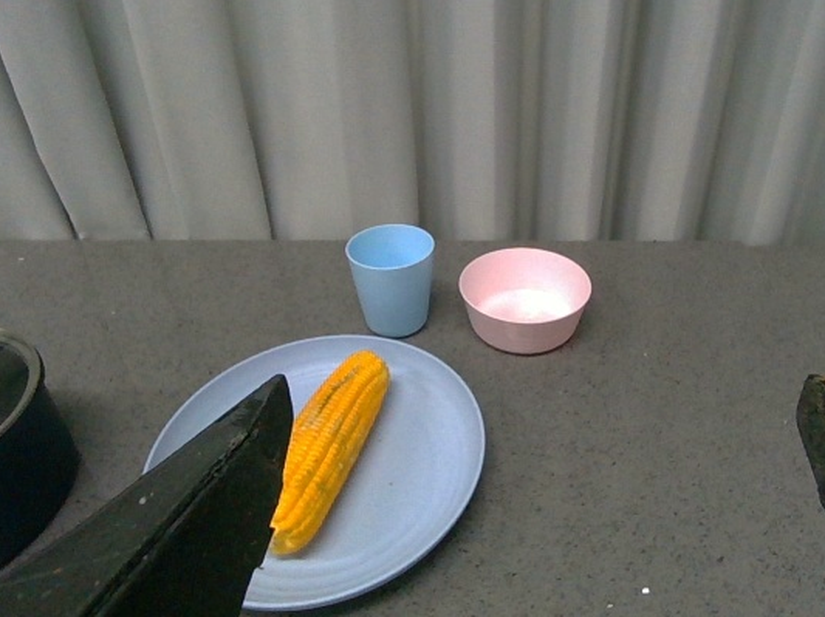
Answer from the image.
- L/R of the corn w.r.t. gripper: left
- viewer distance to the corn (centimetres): 39.1
